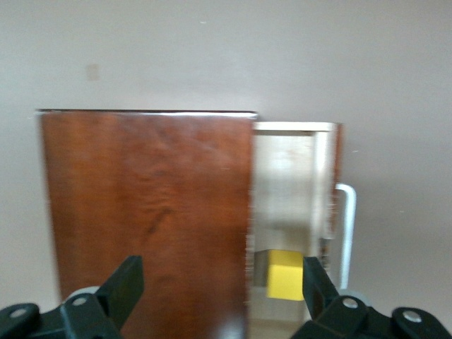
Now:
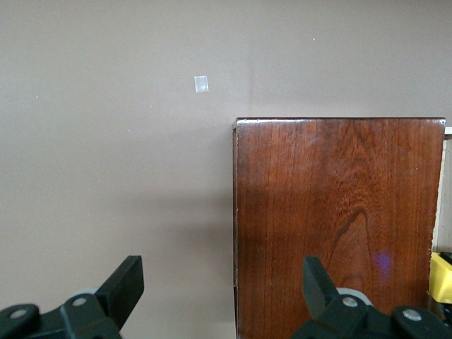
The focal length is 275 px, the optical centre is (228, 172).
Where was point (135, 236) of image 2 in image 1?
[44, 220]
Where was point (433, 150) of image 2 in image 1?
[242, 149]
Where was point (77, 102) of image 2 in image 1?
out of view
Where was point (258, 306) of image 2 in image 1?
hidden
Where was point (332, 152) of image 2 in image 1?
[131, 147]
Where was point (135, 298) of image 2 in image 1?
on the gripper
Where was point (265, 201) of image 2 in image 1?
[71, 195]
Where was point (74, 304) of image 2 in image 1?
on the gripper
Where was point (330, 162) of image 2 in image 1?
[130, 158]
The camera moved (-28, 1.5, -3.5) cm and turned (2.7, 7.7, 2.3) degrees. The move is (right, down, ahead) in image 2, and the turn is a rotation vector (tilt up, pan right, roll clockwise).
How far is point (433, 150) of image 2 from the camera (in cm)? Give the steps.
In image 1: (242, 149)
Lens distortion: small
With the camera's turn undone = (242, 149) rotated by (-2.7, -7.7, -2.3) degrees = (204, 162)
Parallax in x = 204 - 433 = -229 px
Pixels from centre = 204 - 228 = -24 px
Depth = (focal length · move right - pixels from centre · move ahead) / parallax = (275 · (-28) - (-24) · (-3.5)) / (-229) = (-7700 - 84) / (-229) = -7784 / (-229) = 34.0 cm
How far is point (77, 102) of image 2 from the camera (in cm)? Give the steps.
In image 1: out of view, so can't triangulate
Depth ≈ 52.0 cm
